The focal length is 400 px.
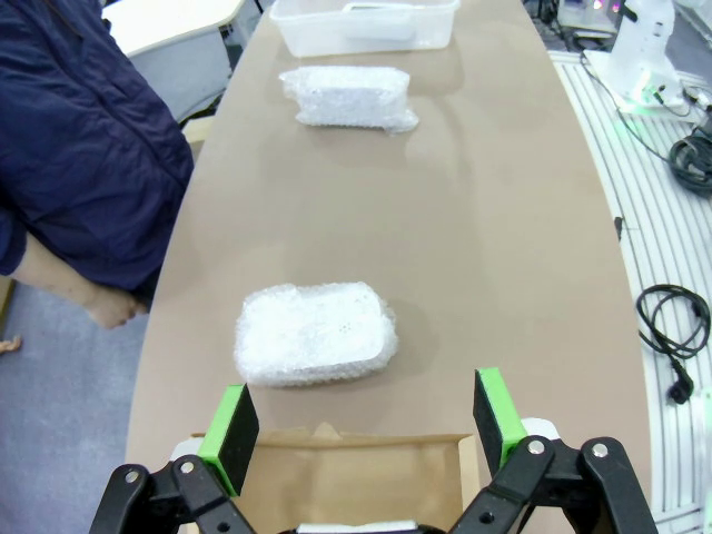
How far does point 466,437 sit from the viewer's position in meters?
0.289

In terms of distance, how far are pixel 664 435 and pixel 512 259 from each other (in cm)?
36.5

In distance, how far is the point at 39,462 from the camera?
1333 millimetres

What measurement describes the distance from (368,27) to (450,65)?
152 mm

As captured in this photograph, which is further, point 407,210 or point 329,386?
point 407,210

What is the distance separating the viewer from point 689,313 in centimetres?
50.2

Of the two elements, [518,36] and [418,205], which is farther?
[518,36]

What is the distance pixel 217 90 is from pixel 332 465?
226.8 centimetres

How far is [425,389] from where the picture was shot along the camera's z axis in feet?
1.301

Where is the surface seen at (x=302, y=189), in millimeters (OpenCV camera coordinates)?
(-76, -112, 530)

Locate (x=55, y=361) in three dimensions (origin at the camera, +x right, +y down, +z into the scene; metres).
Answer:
(-1.497, 0.429, 1.561)

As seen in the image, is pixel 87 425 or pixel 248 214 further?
pixel 87 425

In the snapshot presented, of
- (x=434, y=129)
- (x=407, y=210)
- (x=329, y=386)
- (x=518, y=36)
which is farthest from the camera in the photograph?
(x=518, y=36)

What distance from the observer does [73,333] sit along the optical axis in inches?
63.36

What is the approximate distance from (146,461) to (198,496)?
0.412 metres

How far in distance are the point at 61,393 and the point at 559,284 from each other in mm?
2019

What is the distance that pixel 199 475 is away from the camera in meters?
0.087

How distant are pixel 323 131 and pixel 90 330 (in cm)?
165.9

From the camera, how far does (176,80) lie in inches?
79.49

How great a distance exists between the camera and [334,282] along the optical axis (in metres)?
0.464

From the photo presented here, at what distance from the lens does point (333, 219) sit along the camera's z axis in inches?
19.76

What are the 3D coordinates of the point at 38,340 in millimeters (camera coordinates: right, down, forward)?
(-1682, 352, 1625)

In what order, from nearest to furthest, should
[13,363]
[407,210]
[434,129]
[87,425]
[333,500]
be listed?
[333,500], [407,210], [434,129], [87,425], [13,363]
